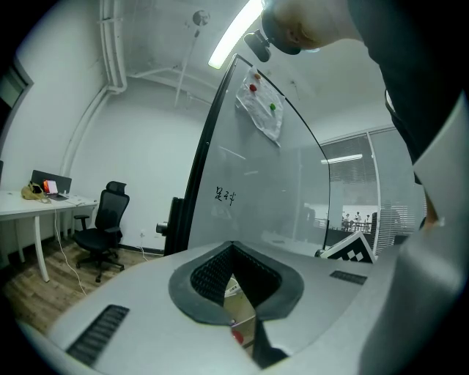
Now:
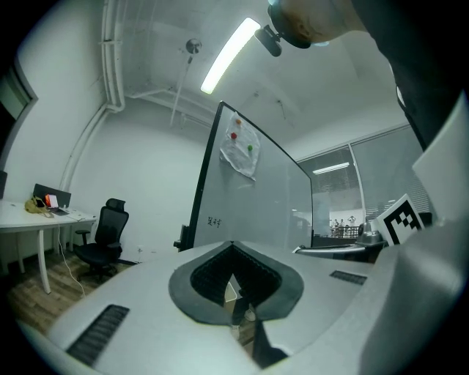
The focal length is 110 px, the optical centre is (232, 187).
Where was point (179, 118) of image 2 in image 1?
[184, 97]
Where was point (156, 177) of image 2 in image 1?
[159, 159]
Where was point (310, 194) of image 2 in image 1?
[328, 180]
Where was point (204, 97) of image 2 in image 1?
[211, 75]
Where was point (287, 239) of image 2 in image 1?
[308, 228]
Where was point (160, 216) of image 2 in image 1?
[163, 200]
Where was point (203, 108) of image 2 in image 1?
[210, 86]
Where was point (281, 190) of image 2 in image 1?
[305, 168]
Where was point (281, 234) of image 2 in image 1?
[303, 222]
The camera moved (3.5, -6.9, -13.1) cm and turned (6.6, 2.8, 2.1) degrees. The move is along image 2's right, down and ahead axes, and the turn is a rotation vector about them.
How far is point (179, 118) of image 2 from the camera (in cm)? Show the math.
Match in image 1: (184, 97)
Lens distortion: too large to triangulate
Depth: about 224.8 cm
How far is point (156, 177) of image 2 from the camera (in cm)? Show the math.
Match in image 1: (159, 159)
Lens distortion: too large to triangulate
Depth: about 184.8 cm
